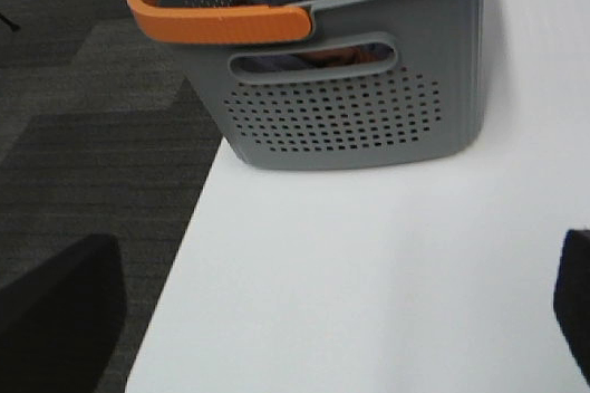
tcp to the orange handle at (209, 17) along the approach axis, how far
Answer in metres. Along the tool axis, the orange handle at (209, 17) sits beyond the tool tip by 0.251 meters.
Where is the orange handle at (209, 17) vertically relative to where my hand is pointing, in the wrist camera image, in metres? For the arm to point straight at the orange handle at (209, 17), its up/down shift in the gripper's own frame is 0.013 meters up.
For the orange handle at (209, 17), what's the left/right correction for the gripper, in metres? For the fingers to line up with the orange handle at (209, 17), the hand should shift 0.080 meters left.
